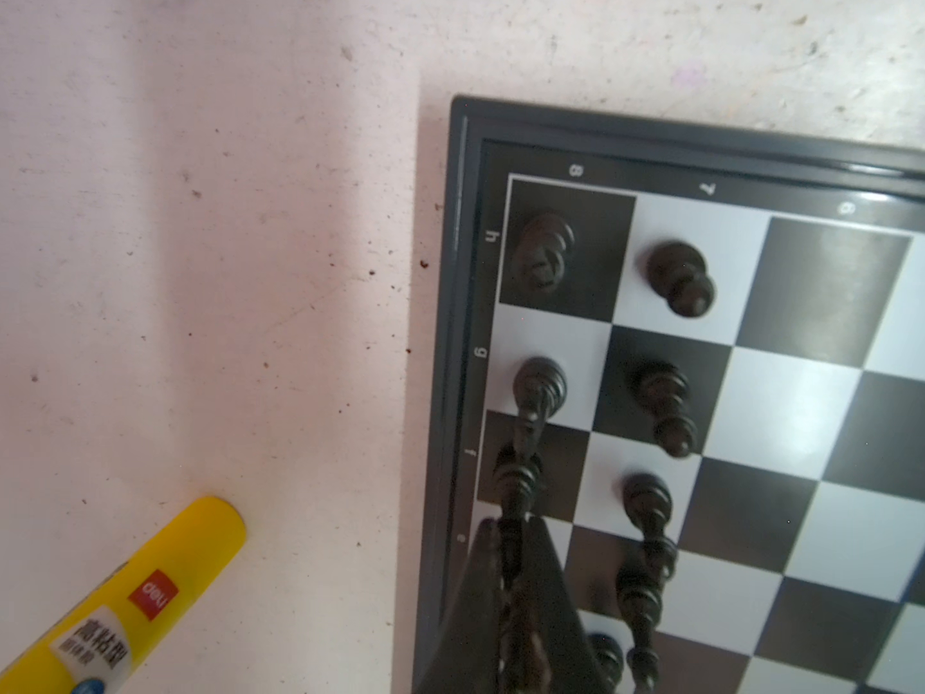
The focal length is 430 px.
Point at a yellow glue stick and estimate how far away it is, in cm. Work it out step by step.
Location: (85, 657)
Edge pixels: (96, 588), (151, 650)
Span in the image = sqrt((151 - 96)^2 + (650 - 588)^2) = 83 px
Actual span ≈ 2.4 cm
Depth = focal length * actual span / span in the image = 430 * 2.4 / 83 = 12.4 cm
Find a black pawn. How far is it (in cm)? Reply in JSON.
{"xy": [668, 261], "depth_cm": 9.3}
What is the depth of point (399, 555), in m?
0.159
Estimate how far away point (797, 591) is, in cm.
11.2
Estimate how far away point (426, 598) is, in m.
0.133
